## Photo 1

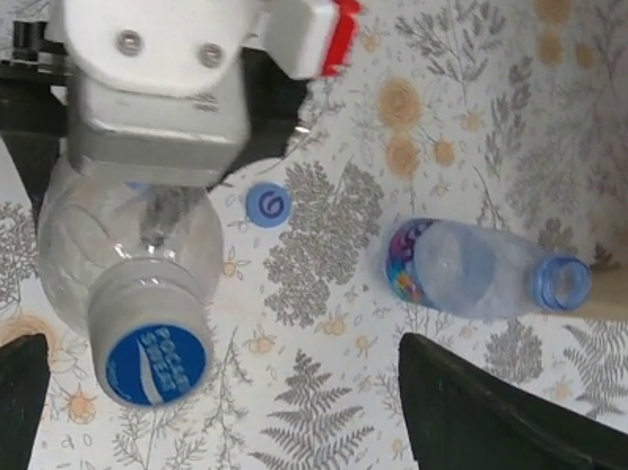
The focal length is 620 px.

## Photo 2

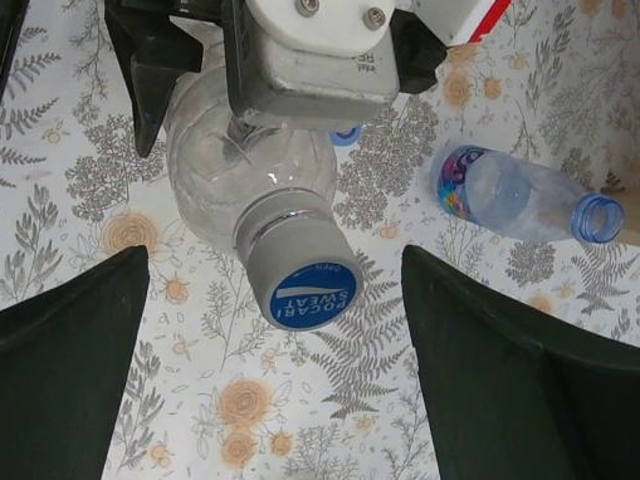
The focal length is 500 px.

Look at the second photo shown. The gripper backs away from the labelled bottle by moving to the left.
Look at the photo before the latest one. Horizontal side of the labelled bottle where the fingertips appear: left
